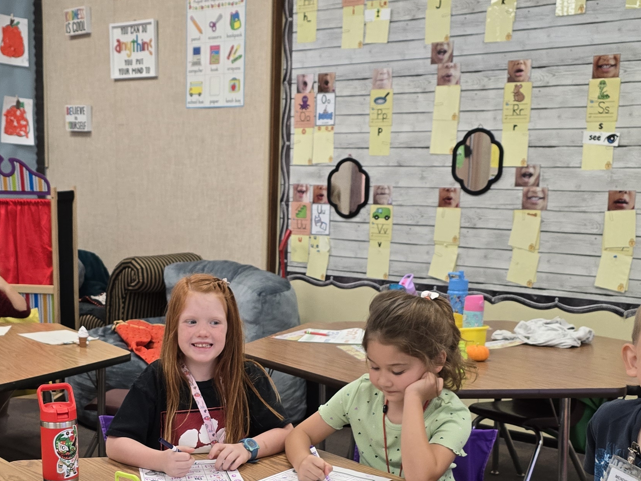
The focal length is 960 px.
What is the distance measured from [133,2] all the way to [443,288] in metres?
2.84

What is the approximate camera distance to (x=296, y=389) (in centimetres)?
445

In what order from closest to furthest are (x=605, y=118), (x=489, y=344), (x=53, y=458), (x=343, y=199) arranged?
(x=53, y=458) < (x=489, y=344) < (x=605, y=118) < (x=343, y=199)

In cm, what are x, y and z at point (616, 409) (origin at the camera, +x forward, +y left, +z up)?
(169, -51, -30)

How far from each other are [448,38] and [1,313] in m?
2.61

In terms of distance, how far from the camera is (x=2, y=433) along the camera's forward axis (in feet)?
15.5

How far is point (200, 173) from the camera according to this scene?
19.8ft

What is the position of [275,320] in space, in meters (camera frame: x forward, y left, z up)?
(4.91, 0.23, -0.41)

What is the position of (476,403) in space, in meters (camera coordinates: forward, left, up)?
(4.19, -0.67, -0.71)

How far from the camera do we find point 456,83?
5.00 m

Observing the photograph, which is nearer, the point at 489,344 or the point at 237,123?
the point at 489,344

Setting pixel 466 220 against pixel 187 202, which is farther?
pixel 187 202

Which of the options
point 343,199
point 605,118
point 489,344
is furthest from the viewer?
point 343,199

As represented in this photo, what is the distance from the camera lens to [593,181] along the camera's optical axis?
4.61 m

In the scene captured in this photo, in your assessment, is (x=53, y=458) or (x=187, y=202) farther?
(x=187, y=202)

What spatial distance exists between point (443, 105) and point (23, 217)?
2344 millimetres

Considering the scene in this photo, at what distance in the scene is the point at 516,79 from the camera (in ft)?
15.8

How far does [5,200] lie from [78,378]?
109cm

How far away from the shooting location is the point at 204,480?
6.53ft

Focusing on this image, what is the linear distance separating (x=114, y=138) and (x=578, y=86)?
10.4 feet

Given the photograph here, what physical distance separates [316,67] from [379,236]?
40.0 inches

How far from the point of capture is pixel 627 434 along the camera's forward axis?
5.32ft

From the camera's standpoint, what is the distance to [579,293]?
4.67 metres
